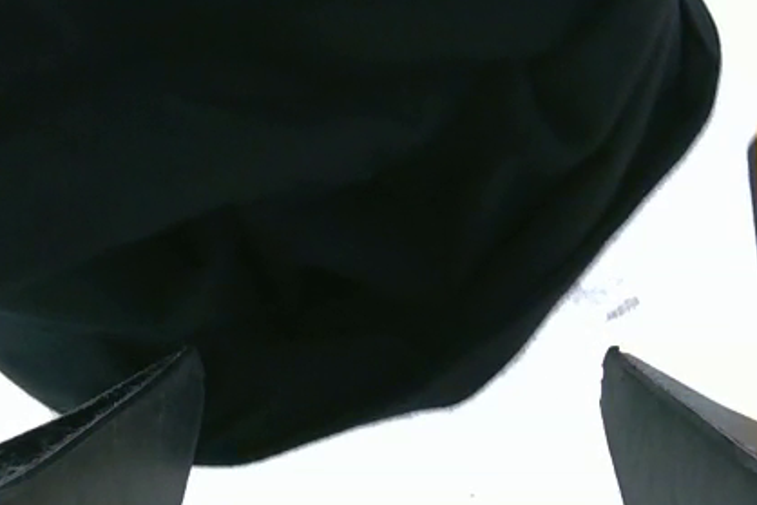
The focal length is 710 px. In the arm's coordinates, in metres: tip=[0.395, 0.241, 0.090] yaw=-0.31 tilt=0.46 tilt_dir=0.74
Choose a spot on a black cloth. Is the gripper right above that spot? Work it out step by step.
Black cloth: pixel (299, 107)
Going straight down, the gripper lands at: (387, 342)
Offset right in the image ≈ -0.016 m
Offset up in the image ≈ 0.055 m
Image right, in the arm's axes = (cos(yaw), sin(yaw)) = (cos(-0.31), sin(-0.31)) = (0.952, -0.305)
Image up, in the arm's axes = (-sin(yaw), cos(yaw)) = (0.305, 0.952)
Move = offset right × image right + offset up × image up = -0.016 × (0.952, -0.305) + 0.055 × (0.305, 0.952) = (0.002, 0.057) m
Target = tip + move = (0.395, 0.241) + (0.002, 0.057) = (0.397, 0.298) m
Distance to move = √(0.002² + 0.057²) = 0.057 m
Lined up (within 0.02 m)? 0.057 ≥ 0.02, so no
